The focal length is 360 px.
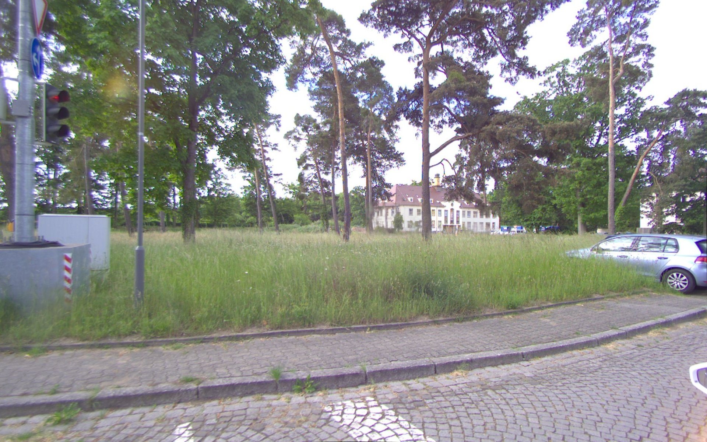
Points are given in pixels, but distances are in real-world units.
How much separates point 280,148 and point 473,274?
51658 mm

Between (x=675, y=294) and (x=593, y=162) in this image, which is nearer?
(x=675, y=294)

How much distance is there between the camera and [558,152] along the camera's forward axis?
13.5 meters

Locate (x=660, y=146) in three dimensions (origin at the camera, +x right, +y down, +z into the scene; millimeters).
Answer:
(41756, -10216, 49685)

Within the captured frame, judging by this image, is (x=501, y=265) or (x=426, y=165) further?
(x=426, y=165)

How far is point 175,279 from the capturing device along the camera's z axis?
5.63 meters

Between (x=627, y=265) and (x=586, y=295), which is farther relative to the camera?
(x=627, y=265)

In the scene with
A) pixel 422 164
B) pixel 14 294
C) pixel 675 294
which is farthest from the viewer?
pixel 422 164

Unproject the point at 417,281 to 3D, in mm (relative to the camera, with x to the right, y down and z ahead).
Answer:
(1062, 975, 6342)

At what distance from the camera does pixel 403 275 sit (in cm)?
643

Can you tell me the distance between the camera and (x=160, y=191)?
18.2m

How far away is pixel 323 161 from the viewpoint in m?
52.8

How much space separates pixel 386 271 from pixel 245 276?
2.49m

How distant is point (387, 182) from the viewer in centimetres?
5850

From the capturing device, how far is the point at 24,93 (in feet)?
17.7

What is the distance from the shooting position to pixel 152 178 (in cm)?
1582

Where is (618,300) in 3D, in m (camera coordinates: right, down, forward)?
(5.29, 1.50, 7.33)

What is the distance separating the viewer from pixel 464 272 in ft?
22.6

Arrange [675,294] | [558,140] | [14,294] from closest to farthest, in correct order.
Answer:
1. [14,294]
2. [675,294]
3. [558,140]

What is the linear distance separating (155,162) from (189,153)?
1.90 m

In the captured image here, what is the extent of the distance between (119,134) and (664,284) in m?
22.8

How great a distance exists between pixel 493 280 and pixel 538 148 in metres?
8.72

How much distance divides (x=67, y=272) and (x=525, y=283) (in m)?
7.92
